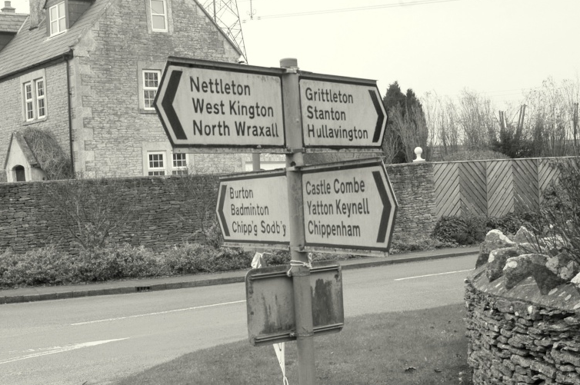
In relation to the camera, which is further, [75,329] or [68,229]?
[68,229]

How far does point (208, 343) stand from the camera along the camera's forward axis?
10149 millimetres

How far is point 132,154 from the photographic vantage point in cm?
2939

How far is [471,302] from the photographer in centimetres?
723

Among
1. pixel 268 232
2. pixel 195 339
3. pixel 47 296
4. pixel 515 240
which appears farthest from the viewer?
pixel 47 296

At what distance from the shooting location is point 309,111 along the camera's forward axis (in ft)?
12.0

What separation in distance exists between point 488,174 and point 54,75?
16834 mm

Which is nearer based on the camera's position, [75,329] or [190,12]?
[75,329]

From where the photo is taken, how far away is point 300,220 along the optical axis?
3.60m

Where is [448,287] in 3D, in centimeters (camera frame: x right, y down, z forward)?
(309, 184, 1503)

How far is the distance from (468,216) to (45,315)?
15.7m

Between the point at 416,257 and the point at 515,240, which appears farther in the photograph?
the point at 416,257

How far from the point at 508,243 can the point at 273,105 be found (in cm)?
484

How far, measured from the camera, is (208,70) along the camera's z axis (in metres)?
3.44

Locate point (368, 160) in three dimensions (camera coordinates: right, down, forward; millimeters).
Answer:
(340, -141, 3372)

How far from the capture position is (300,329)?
139 inches

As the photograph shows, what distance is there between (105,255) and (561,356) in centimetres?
1586

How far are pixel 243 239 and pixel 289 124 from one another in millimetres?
715

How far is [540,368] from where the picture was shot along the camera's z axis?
5.60 meters

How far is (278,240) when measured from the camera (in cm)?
375

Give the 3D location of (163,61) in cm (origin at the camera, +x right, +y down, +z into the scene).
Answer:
(-503, -523, 3067)

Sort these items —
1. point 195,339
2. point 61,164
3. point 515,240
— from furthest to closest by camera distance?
1. point 61,164
2. point 195,339
3. point 515,240

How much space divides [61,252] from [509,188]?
1464cm
